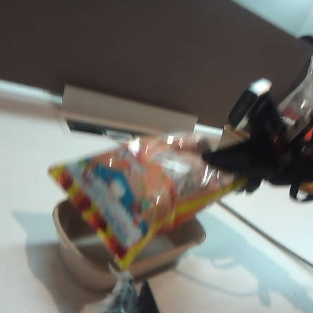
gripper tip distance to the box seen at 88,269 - 21.3 cm
